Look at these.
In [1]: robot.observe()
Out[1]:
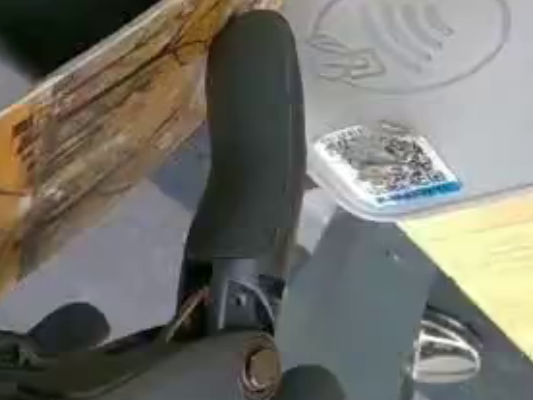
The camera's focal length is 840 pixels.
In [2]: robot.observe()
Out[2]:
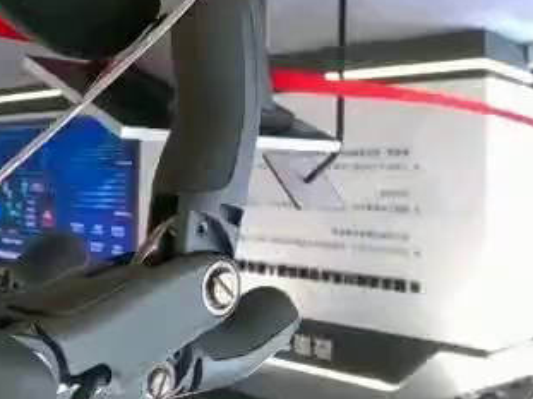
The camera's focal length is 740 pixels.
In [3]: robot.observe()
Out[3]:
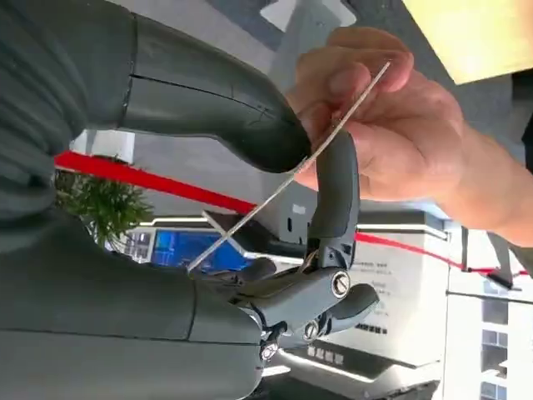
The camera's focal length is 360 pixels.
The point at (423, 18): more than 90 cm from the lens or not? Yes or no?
no
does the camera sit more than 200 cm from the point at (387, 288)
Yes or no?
yes
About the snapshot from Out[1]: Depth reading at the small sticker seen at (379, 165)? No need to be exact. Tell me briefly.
Approximately 17 cm.
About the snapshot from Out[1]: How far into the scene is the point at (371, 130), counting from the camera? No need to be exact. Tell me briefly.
The point at (371, 130) sits about 16 cm away.
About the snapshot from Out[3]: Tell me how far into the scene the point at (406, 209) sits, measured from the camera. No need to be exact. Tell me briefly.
It's about 475 cm away.
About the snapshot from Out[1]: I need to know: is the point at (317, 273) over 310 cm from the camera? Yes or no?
no
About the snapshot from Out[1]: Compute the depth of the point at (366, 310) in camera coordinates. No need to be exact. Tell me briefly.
Close to 137 cm.
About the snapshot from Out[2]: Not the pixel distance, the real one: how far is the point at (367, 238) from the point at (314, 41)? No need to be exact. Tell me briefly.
~132 cm
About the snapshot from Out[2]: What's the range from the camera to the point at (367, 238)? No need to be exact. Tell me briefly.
Estimated at 490 cm.
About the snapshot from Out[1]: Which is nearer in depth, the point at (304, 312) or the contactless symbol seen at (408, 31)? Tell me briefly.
It's the contactless symbol seen at (408, 31).
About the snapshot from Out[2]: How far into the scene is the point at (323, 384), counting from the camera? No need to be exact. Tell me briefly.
It's about 501 cm away.
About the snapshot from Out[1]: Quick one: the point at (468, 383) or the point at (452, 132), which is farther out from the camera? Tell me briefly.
the point at (468, 383)
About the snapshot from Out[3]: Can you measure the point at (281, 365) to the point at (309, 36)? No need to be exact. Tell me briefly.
Estimated: 481 cm.
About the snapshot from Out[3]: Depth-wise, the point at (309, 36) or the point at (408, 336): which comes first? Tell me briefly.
Going with the point at (309, 36).
